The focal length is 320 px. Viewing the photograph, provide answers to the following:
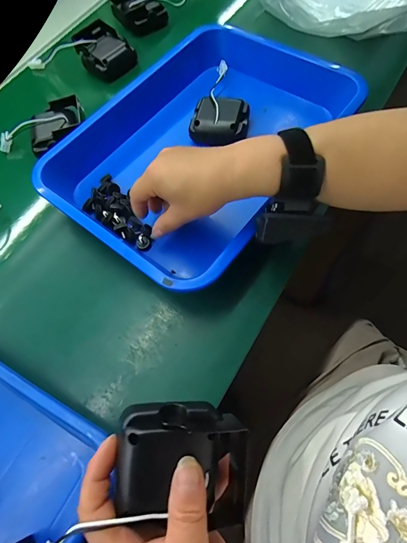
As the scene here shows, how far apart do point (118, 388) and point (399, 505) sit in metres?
0.23

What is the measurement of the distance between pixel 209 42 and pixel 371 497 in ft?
1.81

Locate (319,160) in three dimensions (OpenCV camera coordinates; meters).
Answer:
(0.094, -0.090, 0.265)

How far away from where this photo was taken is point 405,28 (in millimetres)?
496

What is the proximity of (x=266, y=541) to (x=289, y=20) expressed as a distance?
706 millimetres

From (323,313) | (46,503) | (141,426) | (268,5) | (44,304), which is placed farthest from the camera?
(323,313)

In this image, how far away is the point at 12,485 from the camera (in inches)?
11.34

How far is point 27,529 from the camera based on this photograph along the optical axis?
0.875 feet

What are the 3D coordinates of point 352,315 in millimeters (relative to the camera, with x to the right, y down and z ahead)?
(406, 121, 887)

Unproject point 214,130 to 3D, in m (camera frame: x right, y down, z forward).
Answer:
(0.014, -0.178, 0.408)

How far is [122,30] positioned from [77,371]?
22.14 inches

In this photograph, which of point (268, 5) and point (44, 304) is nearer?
point (44, 304)

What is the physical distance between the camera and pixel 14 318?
356mm

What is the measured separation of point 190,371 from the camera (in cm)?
31.1

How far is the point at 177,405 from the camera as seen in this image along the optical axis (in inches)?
8.47

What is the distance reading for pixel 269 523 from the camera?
348 mm

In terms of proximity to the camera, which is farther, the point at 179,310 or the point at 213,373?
the point at 179,310

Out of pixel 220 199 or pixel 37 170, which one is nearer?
pixel 220 199

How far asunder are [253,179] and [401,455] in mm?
221

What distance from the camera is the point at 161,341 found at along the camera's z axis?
32.8cm

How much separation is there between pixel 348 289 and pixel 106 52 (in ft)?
2.46

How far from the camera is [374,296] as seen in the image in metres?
0.83

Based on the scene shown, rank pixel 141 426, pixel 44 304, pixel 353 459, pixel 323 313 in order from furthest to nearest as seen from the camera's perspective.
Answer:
1. pixel 323 313
2. pixel 44 304
3. pixel 353 459
4. pixel 141 426
